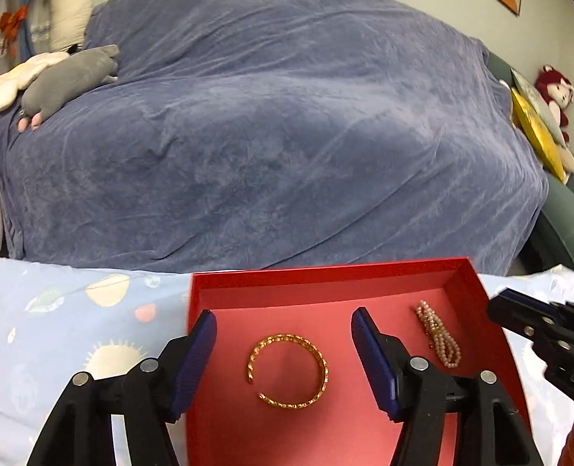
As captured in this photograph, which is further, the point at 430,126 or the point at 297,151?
the point at 430,126

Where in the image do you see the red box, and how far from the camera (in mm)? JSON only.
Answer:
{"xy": [325, 280], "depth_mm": 183}

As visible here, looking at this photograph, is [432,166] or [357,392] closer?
[357,392]

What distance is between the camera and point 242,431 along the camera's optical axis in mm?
130

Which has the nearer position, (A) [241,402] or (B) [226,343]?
(A) [241,402]

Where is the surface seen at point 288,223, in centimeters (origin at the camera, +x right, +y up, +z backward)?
(0.3, 2.4, -64.0)

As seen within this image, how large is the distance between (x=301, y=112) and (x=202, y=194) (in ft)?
1.010

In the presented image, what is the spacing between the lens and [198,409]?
0.446ft

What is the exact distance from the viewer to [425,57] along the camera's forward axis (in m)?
0.790

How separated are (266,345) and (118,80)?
1068 millimetres

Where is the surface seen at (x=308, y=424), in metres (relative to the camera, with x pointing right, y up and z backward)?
(0.015, -0.130, -0.138)

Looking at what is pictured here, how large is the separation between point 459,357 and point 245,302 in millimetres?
193

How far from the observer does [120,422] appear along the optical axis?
11.5cm

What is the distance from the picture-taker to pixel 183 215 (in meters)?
0.629

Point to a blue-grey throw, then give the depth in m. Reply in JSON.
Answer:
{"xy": [276, 129], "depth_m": 0.538}

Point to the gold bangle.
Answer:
(289, 371)

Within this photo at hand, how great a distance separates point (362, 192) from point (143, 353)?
22.68 inches

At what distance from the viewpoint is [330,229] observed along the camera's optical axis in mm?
649

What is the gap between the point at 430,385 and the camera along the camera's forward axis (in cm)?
5.8

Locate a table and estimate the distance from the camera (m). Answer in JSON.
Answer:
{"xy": [78, 328], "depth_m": 0.155}

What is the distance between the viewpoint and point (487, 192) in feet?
2.062
